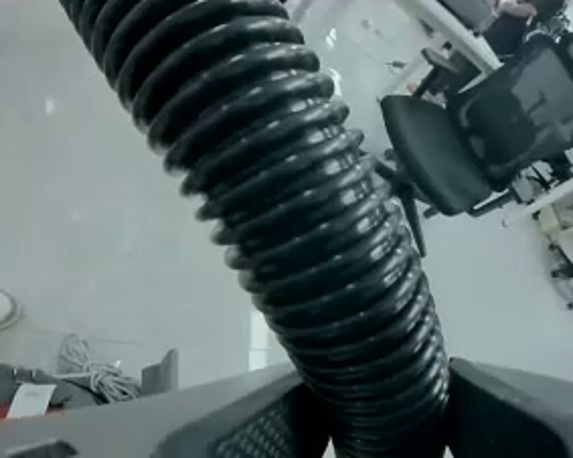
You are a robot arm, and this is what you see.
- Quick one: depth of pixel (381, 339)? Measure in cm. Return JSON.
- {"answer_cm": 7.8}
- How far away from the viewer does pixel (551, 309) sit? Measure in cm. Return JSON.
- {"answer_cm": 177.3}
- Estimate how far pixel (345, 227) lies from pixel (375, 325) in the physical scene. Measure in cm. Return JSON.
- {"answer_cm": 2.7}
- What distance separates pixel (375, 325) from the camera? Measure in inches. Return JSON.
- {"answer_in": 3.0}
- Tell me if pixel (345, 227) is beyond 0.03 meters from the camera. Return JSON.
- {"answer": true}
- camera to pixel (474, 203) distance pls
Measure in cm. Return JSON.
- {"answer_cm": 95.1}
